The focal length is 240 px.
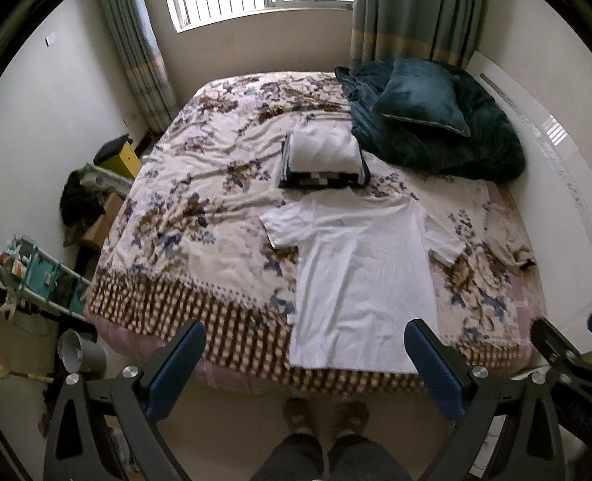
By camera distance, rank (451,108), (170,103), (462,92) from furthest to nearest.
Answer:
(170,103), (462,92), (451,108)

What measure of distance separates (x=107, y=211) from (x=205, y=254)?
114.8 cm

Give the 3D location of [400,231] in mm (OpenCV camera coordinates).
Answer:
(326, -31, 704)

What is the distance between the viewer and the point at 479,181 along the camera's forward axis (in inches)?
32.47

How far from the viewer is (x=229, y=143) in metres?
0.948

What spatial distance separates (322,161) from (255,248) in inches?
13.16

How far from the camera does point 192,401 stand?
849mm

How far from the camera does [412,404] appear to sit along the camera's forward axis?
0.790 m

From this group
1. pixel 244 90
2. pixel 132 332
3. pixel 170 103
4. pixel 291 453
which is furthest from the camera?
pixel 170 103

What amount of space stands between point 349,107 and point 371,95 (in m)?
0.146

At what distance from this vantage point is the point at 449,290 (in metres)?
0.600

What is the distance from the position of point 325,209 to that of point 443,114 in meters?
0.578

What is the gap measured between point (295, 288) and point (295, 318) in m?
0.083

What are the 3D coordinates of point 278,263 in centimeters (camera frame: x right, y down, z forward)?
(-5.0, 6.5, 66.9)

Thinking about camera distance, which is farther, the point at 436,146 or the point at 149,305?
the point at 436,146

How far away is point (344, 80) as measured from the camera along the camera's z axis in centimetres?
111.5

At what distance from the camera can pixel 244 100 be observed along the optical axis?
1.167 meters

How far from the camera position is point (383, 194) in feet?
2.628

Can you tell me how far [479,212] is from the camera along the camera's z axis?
74.7 centimetres

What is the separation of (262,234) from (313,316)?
28.5cm

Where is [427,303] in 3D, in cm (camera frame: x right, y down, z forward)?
(36.2, 17.1, 58.0)

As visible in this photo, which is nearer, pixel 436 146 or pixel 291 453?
pixel 291 453
